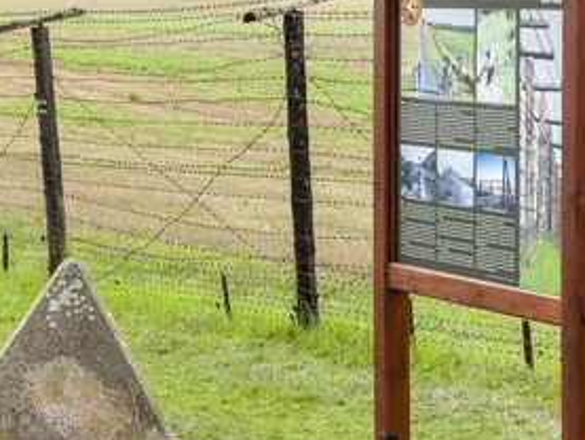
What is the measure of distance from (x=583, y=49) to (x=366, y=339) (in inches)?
240

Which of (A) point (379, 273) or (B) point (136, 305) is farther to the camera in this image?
(B) point (136, 305)

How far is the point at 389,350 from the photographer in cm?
801

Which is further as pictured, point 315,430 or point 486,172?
point 315,430

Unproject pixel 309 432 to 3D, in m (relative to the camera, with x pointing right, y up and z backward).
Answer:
(0.10, -1.26, -10.42)

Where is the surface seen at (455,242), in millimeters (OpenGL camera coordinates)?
(701, -96, -7644)

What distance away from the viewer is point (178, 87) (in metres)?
45.4

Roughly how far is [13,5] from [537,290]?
68288mm

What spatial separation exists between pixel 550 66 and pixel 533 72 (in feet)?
0.35

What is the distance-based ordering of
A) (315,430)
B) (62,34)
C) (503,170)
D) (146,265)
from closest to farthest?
1. (503,170)
2. (315,430)
3. (146,265)
4. (62,34)

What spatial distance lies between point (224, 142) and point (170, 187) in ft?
20.4

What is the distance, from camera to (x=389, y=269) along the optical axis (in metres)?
8.00

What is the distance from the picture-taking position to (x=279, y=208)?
2511 cm

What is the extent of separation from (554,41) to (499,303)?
112 centimetres

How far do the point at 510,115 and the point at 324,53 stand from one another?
44.0m

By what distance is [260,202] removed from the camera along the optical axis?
83.9 feet

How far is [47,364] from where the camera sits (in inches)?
354

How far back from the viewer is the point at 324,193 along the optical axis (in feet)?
87.0

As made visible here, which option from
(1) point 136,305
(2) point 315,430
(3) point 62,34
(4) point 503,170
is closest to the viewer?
(4) point 503,170

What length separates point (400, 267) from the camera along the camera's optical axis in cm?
795

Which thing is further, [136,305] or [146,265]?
[146,265]

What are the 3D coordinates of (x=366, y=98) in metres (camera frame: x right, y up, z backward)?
(1.70, 2.81, -40.75)

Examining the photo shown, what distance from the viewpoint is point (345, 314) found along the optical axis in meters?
14.4
